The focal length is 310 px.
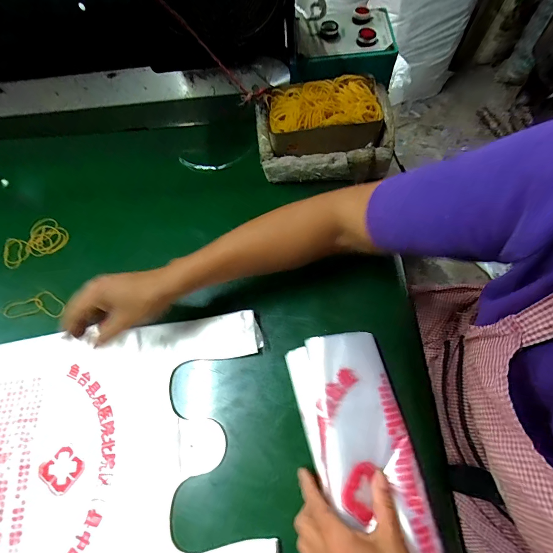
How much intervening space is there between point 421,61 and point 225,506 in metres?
1.691

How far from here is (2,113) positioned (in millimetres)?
549

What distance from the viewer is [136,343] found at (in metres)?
0.408

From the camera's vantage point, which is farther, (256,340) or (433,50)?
(433,50)

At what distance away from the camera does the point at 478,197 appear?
22.7 centimetres

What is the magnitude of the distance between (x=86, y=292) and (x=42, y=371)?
17.3cm

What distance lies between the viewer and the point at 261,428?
0.369 m

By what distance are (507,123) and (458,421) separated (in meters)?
1.411

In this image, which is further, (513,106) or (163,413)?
(513,106)

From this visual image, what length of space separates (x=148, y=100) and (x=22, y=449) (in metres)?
0.534

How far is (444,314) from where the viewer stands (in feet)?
1.676

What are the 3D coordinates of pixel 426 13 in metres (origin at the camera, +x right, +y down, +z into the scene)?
(0.602, -1.056, 1.252)

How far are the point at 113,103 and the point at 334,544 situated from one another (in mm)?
675

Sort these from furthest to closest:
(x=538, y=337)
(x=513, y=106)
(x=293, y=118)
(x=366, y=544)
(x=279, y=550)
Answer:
(x=513, y=106) > (x=293, y=118) > (x=279, y=550) > (x=366, y=544) > (x=538, y=337)

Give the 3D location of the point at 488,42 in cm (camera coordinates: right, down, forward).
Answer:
(99.2, -109.1, 146.0)

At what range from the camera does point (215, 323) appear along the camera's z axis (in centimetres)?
41.2

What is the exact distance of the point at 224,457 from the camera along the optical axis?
356 millimetres

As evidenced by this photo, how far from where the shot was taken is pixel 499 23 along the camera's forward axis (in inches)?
53.35

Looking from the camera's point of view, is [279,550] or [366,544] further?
[279,550]

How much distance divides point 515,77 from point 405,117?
0.593 metres

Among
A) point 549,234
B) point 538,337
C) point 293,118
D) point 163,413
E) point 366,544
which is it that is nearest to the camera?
point 549,234

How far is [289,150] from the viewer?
1.562 feet

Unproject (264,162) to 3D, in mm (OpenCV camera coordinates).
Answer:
(-18, -174, 476)
